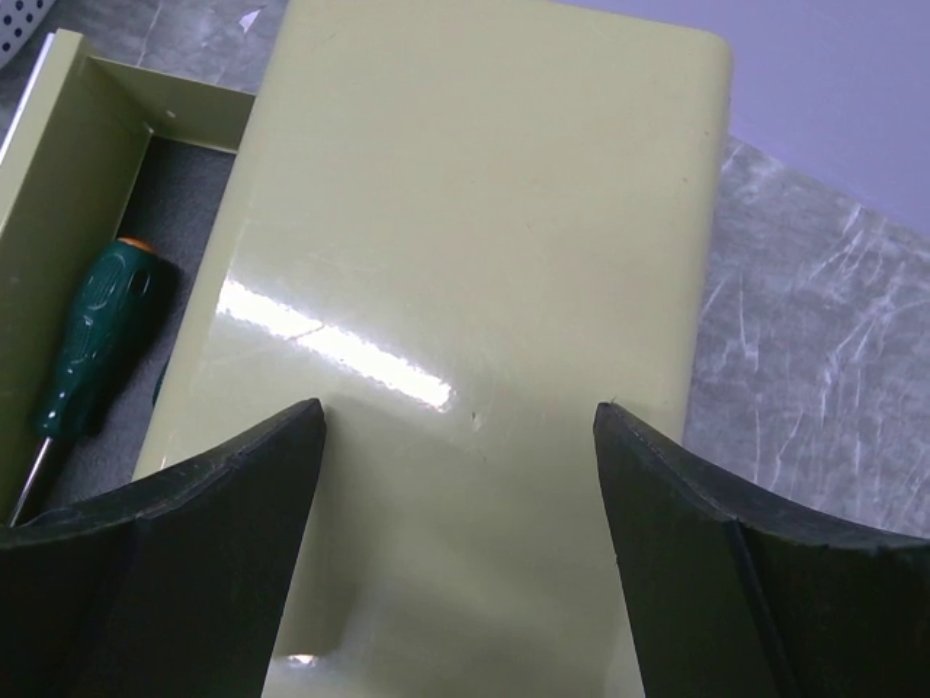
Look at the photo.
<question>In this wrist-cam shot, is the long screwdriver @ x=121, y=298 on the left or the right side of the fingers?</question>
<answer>Left.</answer>
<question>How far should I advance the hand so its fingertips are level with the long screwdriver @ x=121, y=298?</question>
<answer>8.5 cm.</answer>
